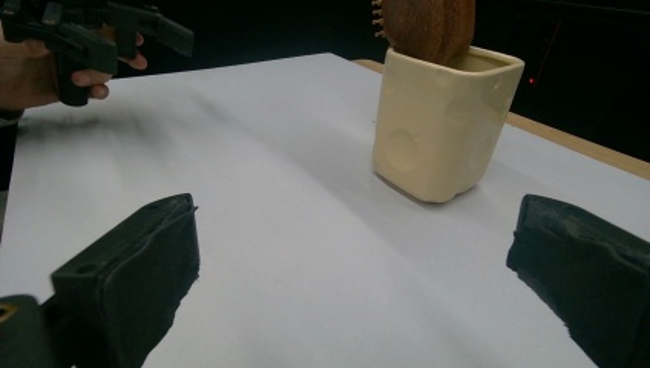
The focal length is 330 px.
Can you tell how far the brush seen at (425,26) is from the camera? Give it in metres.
0.240 m
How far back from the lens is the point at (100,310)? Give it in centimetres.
5.6 cm
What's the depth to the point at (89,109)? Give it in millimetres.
401 mm
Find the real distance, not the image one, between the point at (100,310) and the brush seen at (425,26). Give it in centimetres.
25.4 cm
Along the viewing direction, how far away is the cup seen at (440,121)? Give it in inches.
9.0 in
